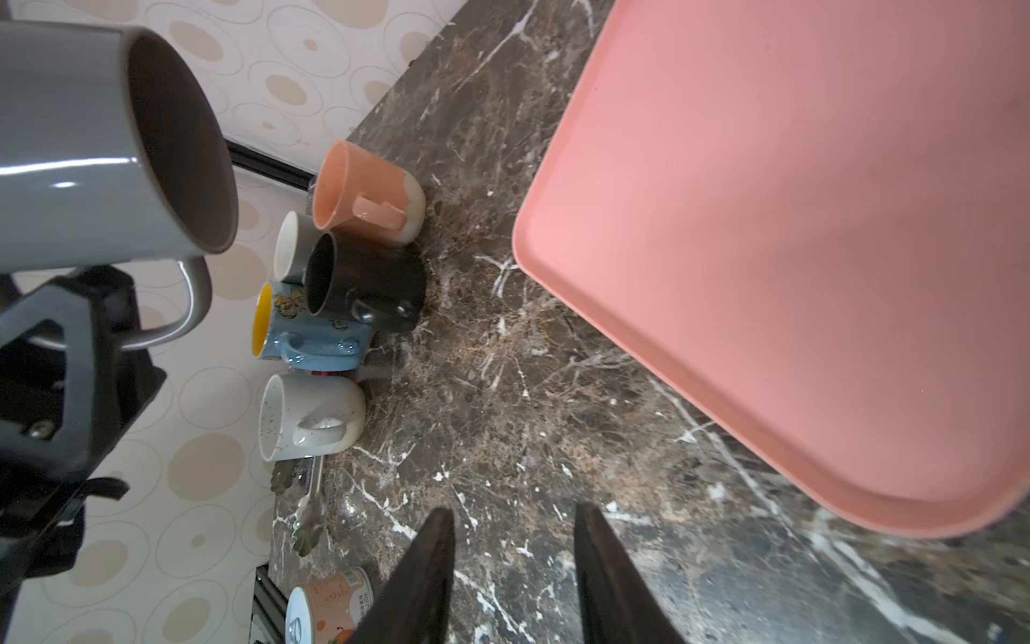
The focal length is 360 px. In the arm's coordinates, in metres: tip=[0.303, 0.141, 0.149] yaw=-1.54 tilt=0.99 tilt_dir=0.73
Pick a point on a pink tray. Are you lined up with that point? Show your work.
Pink tray: pixel (774, 216)
Where the gripper would land if lowered vertically: (692, 466)
Offset right in the picture ~ 0.053 m
Offset up in the picture ~ 0.114 m
Picture right, in the arm's axes = (cos(yaw), sin(yaw)) = (cos(-1.54), sin(-1.54)) = (0.031, -1.000)
Picture up, in the arm's axes = (-sin(yaw), cos(yaw)) = (1.000, 0.031)
Move = offset right * picture right + offset up * picture up = 0.053 * (0.031, -1.000) + 0.114 * (1.000, 0.031) = (0.116, -0.049) m
Goal = tip + move = (0.303, 0.141) + (0.116, -0.049) = (0.419, 0.092) m
Distance to move = sqrt(0.116**2 + (-0.049)**2) = 0.126 m
Lined up (within 0.02 m)? 0.126 >= 0.02, so no
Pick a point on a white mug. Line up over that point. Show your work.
White mug: pixel (313, 408)
Where the gripper would land if lowered vertically: (692, 466)
Offset right in the picture ~ -0.371 m
Offset up in the picture ~ 0.029 m
Picture right, in the arm's axes = (cos(yaw), sin(yaw)) = (cos(-1.54), sin(-1.54)) = (0.031, -1.000)
Picture up, in the arm's axes = (-sin(yaw), cos(yaw)) = (1.000, 0.031)
Move = offset right * picture right + offset up * picture up = -0.371 * (0.031, -1.000) + 0.029 * (1.000, 0.031) = (0.017, 0.372) m
Goal = tip + move = (0.303, 0.141) + (0.017, 0.372) = (0.320, 0.513) m
Distance to move = sqrt(0.017**2 + 0.372**2) = 0.372 m
Lined up before the move (within 0.02 m)? 0.372 >= 0.02, so no
